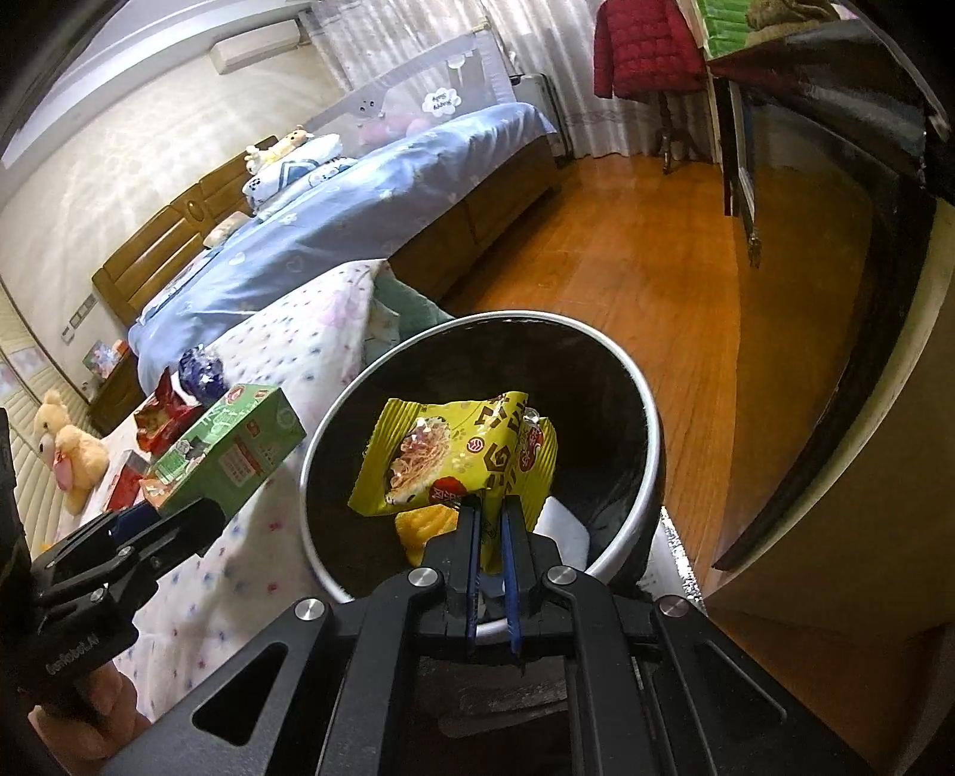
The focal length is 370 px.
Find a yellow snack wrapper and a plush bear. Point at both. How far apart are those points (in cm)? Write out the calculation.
Yellow snack wrapper: at (429, 453), depth ≈ 12.1 cm
Plush bear: at (256, 157), depth ≈ 129.2 cm
Gap in the image plane ≈ 175.7 cm
Depth gap = 129.2 − 12.1 = 117.1 cm
Straight-line distance = √(gap in the image plane² + depth gap²) = √(175.7² + 117.1²) = 211.1 cm
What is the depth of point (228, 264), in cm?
59.9
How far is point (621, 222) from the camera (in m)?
1.212
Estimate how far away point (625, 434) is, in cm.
20.0
